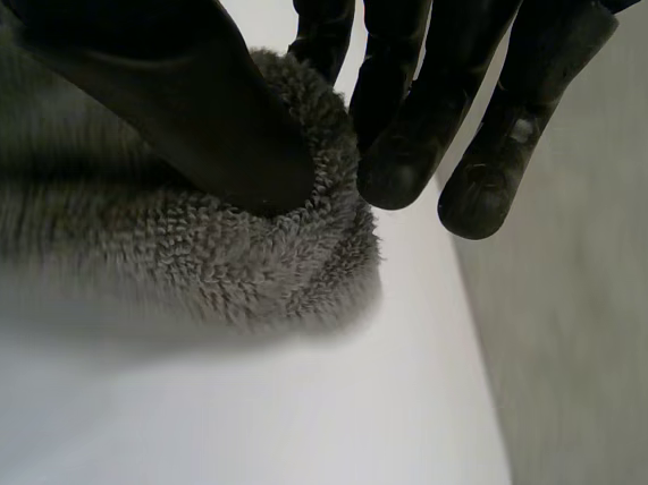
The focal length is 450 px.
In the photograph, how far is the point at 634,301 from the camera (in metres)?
0.54

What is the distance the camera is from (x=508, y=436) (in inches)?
24.67

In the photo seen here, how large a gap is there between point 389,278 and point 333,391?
156 millimetres

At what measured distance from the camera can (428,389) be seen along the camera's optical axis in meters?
0.46

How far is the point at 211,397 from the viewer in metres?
0.24

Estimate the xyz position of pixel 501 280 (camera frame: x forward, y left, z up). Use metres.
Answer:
(0.617, -0.246, -0.053)

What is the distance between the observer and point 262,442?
0.861 ft

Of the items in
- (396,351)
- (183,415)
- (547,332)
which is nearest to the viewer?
(183,415)

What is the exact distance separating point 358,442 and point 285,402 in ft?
0.28

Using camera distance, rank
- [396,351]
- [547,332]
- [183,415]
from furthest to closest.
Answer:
1. [547,332]
2. [396,351]
3. [183,415]

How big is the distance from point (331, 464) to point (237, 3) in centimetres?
34.1

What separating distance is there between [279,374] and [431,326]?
27.2 cm

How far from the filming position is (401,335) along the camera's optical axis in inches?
17.38

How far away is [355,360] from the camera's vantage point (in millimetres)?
360

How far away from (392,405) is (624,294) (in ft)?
1.16

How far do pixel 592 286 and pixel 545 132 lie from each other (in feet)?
0.68

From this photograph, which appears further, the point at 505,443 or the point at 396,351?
the point at 505,443

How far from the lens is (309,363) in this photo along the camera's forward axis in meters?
0.31

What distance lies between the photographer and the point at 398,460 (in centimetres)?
37.7

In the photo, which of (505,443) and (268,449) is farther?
(505,443)

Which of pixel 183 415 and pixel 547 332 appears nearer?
pixel 183 415

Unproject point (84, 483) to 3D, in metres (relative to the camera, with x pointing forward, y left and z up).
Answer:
(0.185, 0.099, -0.100)

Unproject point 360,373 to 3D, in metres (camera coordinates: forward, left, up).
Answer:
(0.361, -0.030, -0.106)
